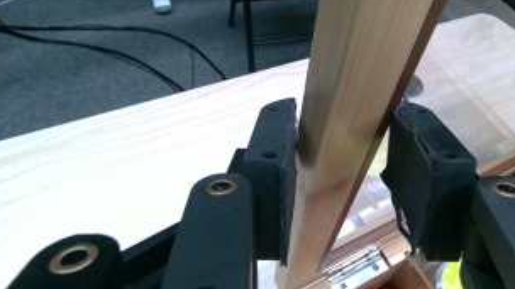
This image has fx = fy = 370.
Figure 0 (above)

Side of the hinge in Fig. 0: right.
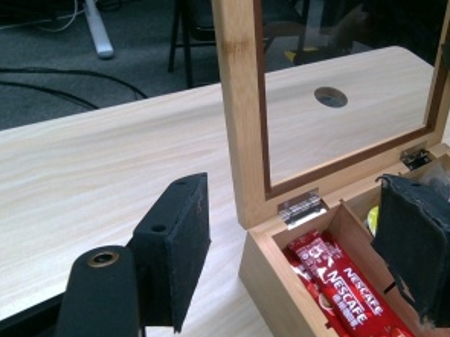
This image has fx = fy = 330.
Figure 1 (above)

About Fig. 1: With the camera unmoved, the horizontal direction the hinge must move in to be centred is left.
